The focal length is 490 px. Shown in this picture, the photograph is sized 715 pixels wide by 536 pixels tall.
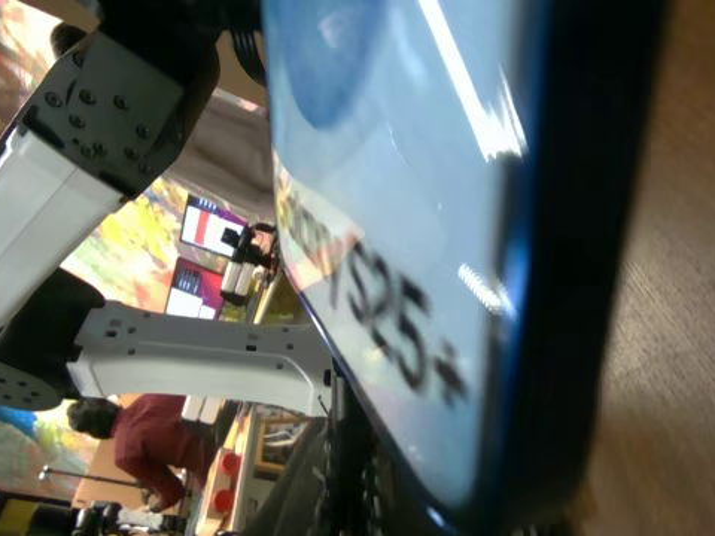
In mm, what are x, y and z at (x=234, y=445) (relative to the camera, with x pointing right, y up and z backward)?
(-384, -558, -1515)

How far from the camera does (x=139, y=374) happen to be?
1.163 feet

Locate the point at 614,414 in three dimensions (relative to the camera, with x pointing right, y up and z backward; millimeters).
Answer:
(178, -101, -331)

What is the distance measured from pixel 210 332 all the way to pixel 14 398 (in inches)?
5.64

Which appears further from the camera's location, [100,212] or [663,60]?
[663,60]

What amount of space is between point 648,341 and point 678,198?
0.338ft

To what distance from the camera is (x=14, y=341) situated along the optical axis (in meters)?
0.33

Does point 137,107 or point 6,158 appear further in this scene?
point 6,158

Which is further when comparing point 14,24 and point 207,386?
point 14,24

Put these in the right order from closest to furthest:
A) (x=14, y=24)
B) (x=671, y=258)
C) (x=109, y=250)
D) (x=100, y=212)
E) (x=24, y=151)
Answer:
(x=24, y=151)
(x=100, y=212)
(x=671, y=258)
(x=14, y=24)
(x=109, y=250)

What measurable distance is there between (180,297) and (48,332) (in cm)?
209.3

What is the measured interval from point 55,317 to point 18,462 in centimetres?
378.9

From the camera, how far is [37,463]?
3264mm

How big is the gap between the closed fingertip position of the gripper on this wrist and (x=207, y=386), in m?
0.30

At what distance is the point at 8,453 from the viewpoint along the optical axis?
320.4 cm

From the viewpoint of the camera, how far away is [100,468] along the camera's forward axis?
2747mm

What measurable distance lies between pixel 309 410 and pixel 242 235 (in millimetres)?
1645

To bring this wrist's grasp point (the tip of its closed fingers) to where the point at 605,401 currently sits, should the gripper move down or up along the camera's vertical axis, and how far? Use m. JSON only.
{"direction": "down", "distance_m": 0.060}

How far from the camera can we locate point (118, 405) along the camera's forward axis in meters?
2.16

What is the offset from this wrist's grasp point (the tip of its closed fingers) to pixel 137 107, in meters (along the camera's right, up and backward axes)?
(-0.097, 0.105, -0.117)

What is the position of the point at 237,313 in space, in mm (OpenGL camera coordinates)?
(-558, -212, -2260)

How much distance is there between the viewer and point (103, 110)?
8.42 inches

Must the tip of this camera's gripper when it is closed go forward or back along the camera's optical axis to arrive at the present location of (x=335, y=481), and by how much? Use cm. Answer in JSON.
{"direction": "back", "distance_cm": 2.5}

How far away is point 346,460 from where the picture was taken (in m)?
0.07

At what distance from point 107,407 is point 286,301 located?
1.00m

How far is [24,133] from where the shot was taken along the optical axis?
0.746ft

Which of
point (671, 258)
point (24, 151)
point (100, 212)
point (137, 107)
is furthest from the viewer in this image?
point (671, 258)
